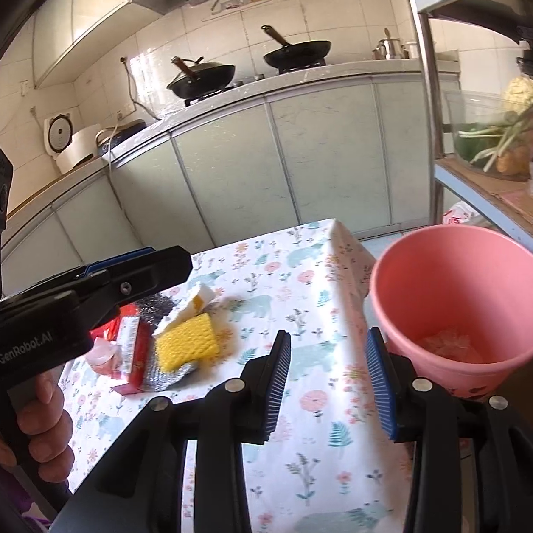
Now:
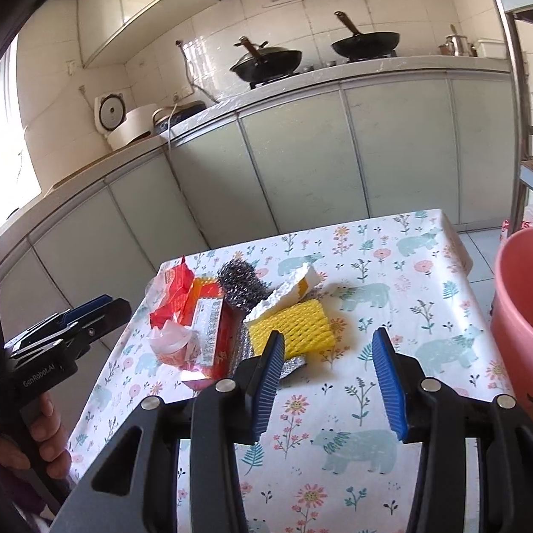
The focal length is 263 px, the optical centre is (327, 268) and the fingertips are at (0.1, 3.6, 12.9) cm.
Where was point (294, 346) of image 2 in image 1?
[185, 354]
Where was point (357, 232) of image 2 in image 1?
[254, 247]
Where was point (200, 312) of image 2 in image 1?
[123, 329]
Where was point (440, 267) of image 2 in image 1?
[320, 276]
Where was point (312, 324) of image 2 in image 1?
[200, 335]
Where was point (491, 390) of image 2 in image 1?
[347, 393]
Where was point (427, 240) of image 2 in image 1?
[314, 250]
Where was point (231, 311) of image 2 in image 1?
[146, 326]
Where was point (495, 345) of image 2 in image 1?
[357, 350]
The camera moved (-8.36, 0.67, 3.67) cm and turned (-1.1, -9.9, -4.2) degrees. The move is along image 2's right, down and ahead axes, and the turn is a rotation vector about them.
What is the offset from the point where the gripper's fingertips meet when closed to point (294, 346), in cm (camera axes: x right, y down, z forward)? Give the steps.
Match in image 1: (185, 354)
Lens distortion: too large to triangulate
Depth ≈ 22.8 cm
Right of the camera ≈ -3.0 cm
Down from the camera ≈ 7.0 cm
From the fingertips = (right, down, depth) - fingertips = (-3.0, 7.0, 22.8) - (0.1, 3.6, 12.9) = (-3.1, 3.4, 9.9) cm
Between the fingers? no
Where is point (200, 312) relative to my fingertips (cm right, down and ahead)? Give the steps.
Match in image 1: (123, 329)
Lens distortion: too large to triangulate
Depth ≈ 27.7 cm
Right of the camera ≈ -14.7 cm
Down from the camera ≈ 5.1 cm
From the fingertips = (right, down, depth) - fingertips = (-14.7, 5.1, 27.7) - (0.1, 3.6, 12.9) = (-14.8, 1.5, 14.8) cm
Between the fingers? no
